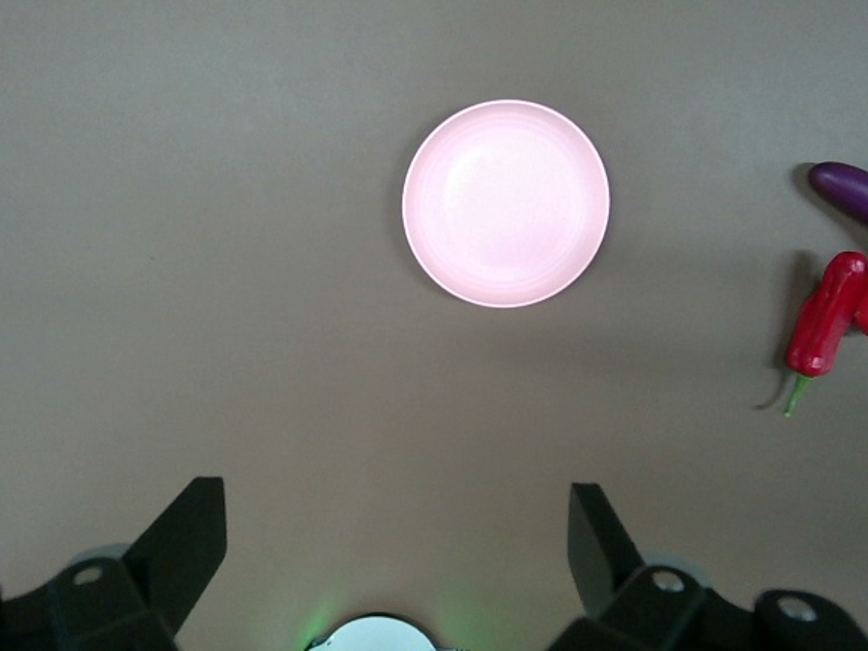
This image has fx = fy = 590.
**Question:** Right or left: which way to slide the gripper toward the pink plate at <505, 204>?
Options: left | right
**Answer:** right

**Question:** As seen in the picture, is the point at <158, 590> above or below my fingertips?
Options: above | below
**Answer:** below

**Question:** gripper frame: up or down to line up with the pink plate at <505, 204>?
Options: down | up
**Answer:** up

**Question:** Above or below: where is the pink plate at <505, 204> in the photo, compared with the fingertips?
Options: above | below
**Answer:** above

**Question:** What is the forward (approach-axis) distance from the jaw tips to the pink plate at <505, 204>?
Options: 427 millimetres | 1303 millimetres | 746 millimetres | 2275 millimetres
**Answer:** 427 millimetres

